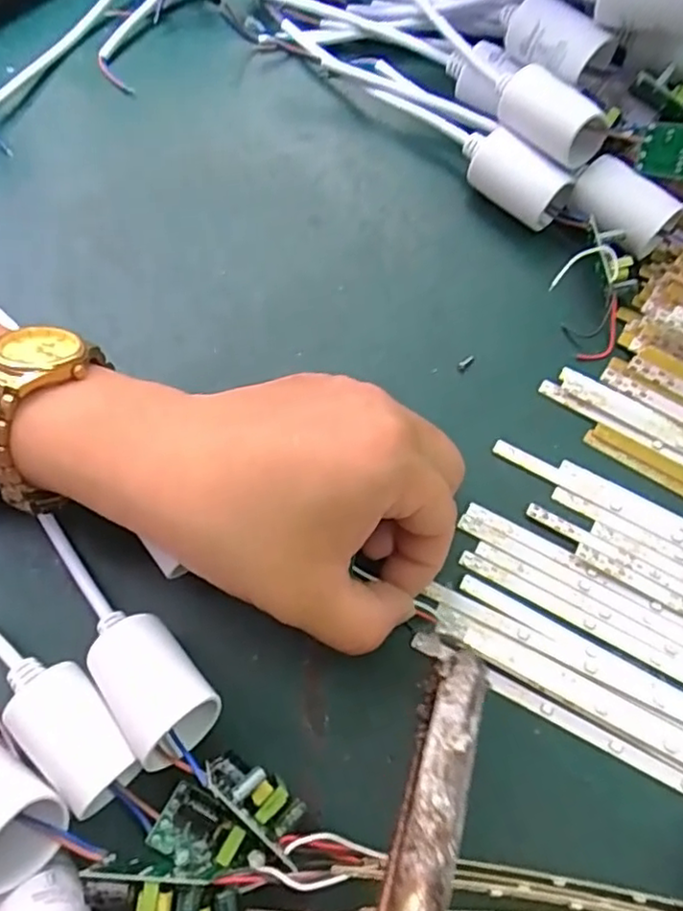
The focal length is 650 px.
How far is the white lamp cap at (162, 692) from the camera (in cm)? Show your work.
Opposite edges: (101, 620), (192, 748)
Real size ~ 5.2 cm
Size in the image = sqrt((192 - 101)**2 + (748 - 620)**2) = 157 px
Distance from the camera = focal length * real size / size in the image = 650 * 5.2 / 157 = 21.5 cm
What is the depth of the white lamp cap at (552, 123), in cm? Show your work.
Opposite edges: (504, 84), (599, 150)
Real size ~ 5.0 cm
Size in the image = sqrt((599 - 504)**2 + (150 - 84)**2) = 116 px
Distance from the camera = focal length * real size / size in the image = 650 * 5.0 / 116 = 28.0 cm
